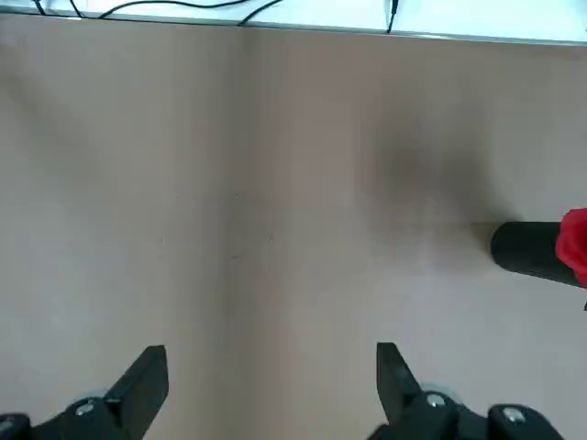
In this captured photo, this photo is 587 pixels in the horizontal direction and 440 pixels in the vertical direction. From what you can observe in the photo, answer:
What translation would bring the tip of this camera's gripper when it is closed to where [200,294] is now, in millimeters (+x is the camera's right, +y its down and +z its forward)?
(-160, 76, 477)

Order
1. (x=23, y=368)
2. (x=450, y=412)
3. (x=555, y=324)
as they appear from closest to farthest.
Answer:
(x=450, y=412) → (x=23, y=368) → (x=555, y=324)

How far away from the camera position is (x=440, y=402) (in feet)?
0.303

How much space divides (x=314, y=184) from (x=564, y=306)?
0.534m

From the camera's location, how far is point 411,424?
87 mm

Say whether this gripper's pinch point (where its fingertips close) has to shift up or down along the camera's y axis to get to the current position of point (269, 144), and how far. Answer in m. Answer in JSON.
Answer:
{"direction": "up", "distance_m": 0.194}

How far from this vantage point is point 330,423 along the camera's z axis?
64.8 centimetres

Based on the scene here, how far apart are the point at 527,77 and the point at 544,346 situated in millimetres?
513

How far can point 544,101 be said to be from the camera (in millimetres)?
670

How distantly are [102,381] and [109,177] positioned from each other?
36.2 cm

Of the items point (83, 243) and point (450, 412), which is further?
point (83, 243)

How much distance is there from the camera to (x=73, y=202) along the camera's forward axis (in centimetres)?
61.9

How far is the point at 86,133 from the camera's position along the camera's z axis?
62.1 cm

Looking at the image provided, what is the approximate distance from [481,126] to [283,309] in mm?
502

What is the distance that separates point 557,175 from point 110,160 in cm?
82.8

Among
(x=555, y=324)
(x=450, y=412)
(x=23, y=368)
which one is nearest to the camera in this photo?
(x=450, y=412)

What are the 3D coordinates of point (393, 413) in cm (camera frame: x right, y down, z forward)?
(3.1, 6.1, 11.1)

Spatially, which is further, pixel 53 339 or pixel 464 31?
pixel 464 31

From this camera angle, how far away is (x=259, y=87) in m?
0.639

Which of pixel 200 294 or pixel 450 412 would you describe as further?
pixel 200 294

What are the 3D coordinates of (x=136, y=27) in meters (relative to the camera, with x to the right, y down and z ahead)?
(-0.282, -0.345, 0.626)

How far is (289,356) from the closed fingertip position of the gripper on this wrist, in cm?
52.3

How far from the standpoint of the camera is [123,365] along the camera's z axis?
62.5 cm

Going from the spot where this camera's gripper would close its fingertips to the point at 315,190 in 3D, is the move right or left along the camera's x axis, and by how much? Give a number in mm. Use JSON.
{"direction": "right", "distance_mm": 47}

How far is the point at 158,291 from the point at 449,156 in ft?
1.925

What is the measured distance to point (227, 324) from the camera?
636 millimetres

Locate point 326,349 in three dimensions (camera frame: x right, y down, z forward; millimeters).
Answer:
(59, 234, 648)
